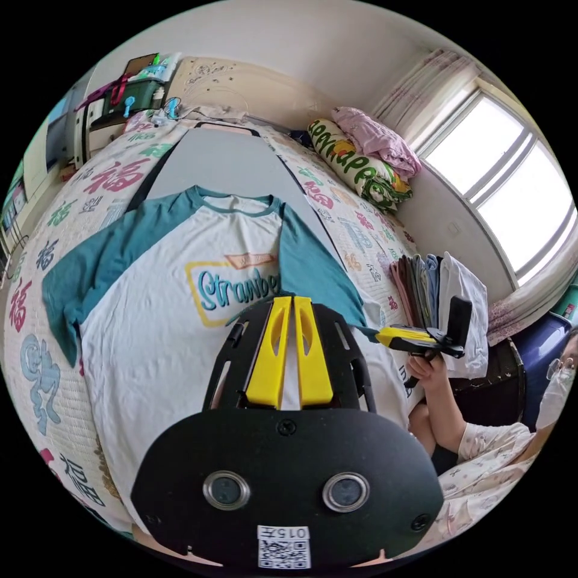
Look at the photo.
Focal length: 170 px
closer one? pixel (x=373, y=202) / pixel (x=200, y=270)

Pixel (x=200, y=270)

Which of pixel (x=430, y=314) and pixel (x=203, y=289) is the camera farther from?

Pixel (x=430, y=314)

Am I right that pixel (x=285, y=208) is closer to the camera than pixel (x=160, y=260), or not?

No

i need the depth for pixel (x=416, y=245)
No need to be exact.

1.19 m

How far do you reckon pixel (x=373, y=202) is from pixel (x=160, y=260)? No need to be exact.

1.43 m

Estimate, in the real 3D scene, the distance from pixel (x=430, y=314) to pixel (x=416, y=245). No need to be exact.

1.03 m

